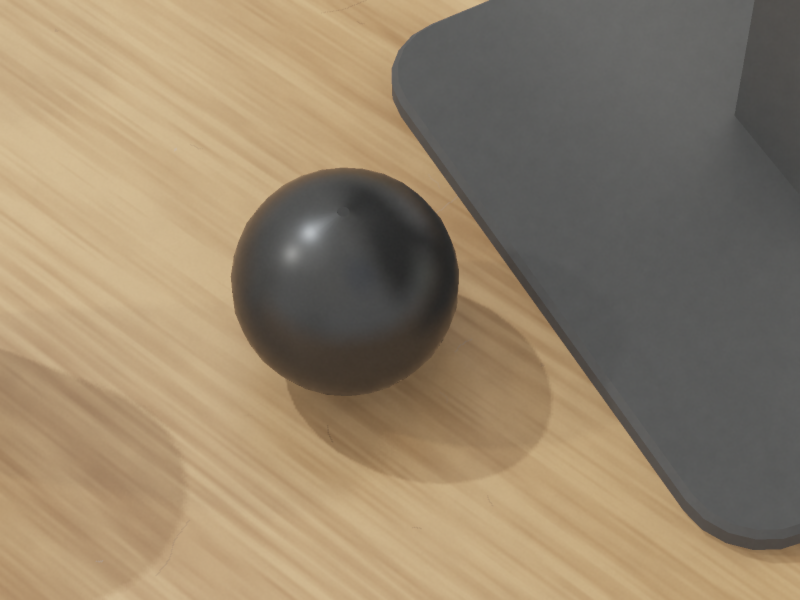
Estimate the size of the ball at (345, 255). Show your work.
True span ≈ 6.5 cm
Edge pixels: (345, 168), (345, 395)
Span in the image = 395 - 168 = 227 px
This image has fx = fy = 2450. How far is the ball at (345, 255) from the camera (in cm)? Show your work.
Distance from the camera = focal length · true span / span in the image = 2450 · 6.5 / 227 = 70.2 cm
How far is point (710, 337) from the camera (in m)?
0.73
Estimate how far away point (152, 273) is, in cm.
75.9
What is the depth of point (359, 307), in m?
0.68
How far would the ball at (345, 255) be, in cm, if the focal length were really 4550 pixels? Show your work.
Distance from the camera = focal length · true span / span in the image = 4550 · 6.5 / 227 = 130.3 cm
